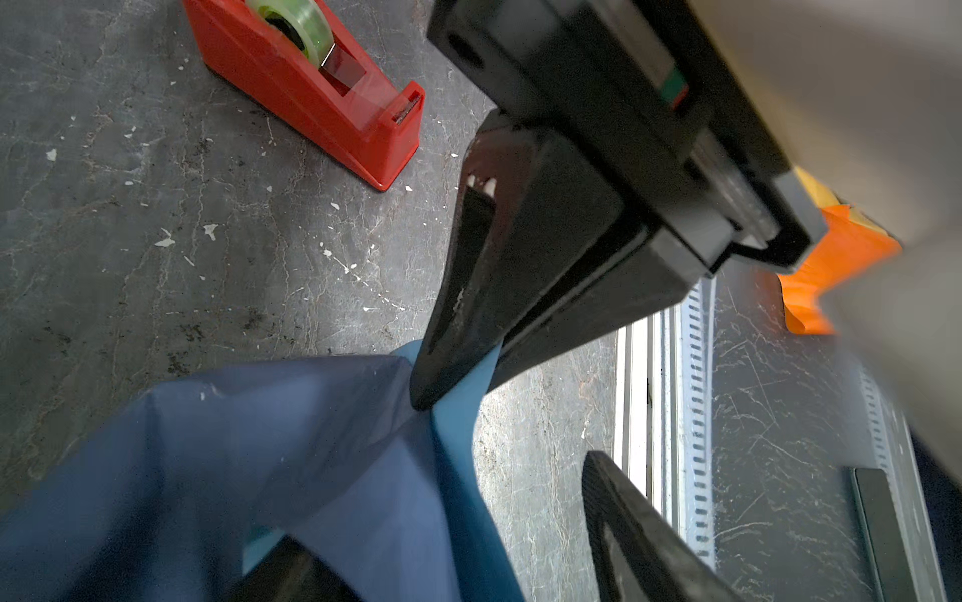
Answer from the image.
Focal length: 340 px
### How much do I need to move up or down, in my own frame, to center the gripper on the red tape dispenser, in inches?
4.6in up

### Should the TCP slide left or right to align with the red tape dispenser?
Left

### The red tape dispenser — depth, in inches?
Approx. 8.2in

